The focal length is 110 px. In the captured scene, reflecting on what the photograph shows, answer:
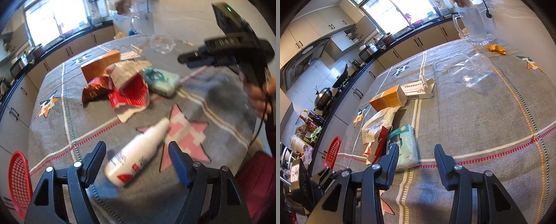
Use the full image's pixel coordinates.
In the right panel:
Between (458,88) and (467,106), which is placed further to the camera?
(458,88)

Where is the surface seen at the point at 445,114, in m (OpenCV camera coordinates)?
(0.052, -0.008, 0.185)

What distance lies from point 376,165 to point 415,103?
18.4 cm

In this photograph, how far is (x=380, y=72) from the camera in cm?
149.8

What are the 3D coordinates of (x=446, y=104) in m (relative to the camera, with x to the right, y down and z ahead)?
(0.059, -0.028, 0.196)

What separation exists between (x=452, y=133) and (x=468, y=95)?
85 millimetres

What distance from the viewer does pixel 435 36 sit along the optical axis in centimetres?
107.1

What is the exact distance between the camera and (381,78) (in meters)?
0.521

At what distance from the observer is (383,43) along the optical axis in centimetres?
153.8

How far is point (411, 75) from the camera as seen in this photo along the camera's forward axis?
0.350 m

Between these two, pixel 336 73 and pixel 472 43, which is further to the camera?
pixel 336 73

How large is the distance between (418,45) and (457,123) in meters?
1.479

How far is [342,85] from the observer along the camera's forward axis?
1037 mm

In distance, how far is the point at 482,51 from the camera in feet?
0.770

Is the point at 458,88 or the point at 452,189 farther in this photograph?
the point at 458,88

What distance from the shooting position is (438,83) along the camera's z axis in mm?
246

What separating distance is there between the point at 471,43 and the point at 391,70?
41.4 cm

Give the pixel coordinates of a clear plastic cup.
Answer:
(470,70)
